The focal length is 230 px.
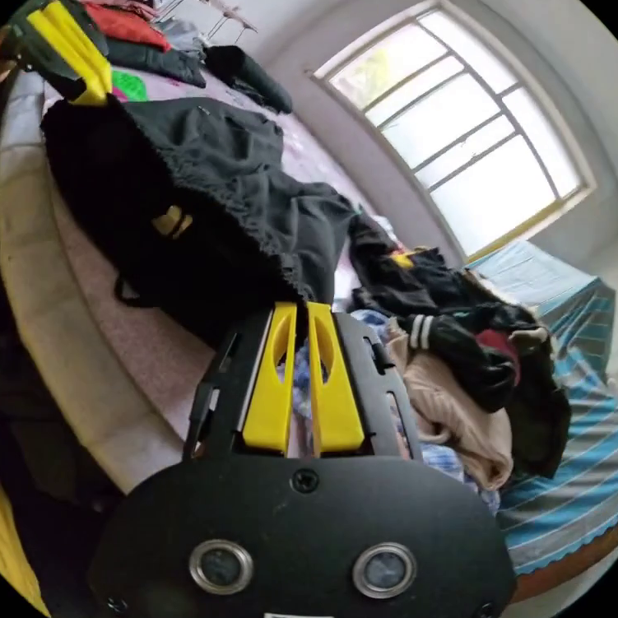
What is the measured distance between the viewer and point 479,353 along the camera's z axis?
13.61 inches

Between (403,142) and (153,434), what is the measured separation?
269.5cm

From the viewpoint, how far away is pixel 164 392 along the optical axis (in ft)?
0.525

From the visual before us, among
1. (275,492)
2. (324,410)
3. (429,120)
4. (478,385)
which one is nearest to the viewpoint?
(275,492)

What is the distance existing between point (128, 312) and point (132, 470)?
131 millimetres

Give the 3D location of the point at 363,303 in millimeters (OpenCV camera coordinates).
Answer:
(124, -13, 518)

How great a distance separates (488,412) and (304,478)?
45.8 cm

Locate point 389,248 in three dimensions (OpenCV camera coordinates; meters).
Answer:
(0.319, -0.237, 0.859)

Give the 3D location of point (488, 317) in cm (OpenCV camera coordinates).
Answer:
(53.2, 2.9, 56.8)

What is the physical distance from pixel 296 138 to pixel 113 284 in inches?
53.83

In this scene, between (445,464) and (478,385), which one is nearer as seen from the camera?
(445,464)

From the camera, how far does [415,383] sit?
0.336 meters

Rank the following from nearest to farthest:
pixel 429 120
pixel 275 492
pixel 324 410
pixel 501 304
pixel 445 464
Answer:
pixel 275 492, pixel 324 410, pixel 445 464, pixel 501 304, pixel 429 120

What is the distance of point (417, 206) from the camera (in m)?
1.908

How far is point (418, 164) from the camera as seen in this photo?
1906mm

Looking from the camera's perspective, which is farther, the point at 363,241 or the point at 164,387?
the point at 363,241

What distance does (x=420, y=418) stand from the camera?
304 mm

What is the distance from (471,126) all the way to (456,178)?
2.004ft

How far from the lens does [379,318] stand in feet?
1.493

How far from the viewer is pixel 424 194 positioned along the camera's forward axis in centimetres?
184.8

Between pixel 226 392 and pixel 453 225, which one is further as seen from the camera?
pixel 453 225

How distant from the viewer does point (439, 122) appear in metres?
1.626

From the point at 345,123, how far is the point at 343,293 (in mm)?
2160
